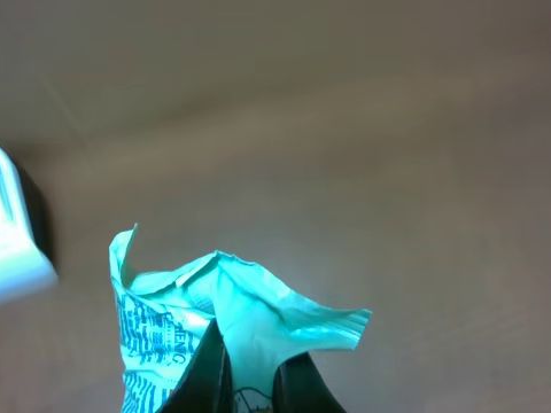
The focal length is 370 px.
depth at the spot at column 150, row 241	38.9 cm.
depth at the spot at column 535, row 394	32.4 cm.
depth at the spot at column 451, row 285	36.7 cm.
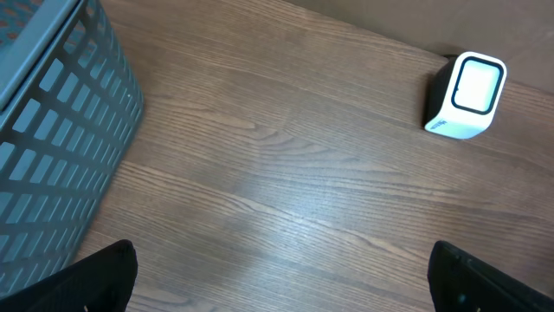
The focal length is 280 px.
depth at the spot at column 157, row 234	41.9 cm.
depth at the spot at column 368, row 279	44.0 cm.
depth at the spot at column 116, row 47	29.9 cm.
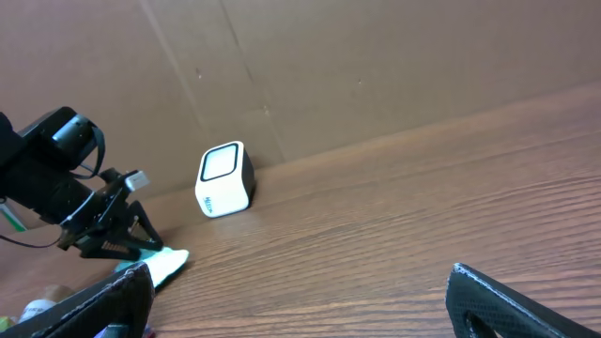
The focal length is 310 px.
depth at the spot at column 329, row 24	52.9 cm.
depth at the spot at column 334, row 320	28.6 cm.
depth at the spot at column 304, row 68	56.9 cm.
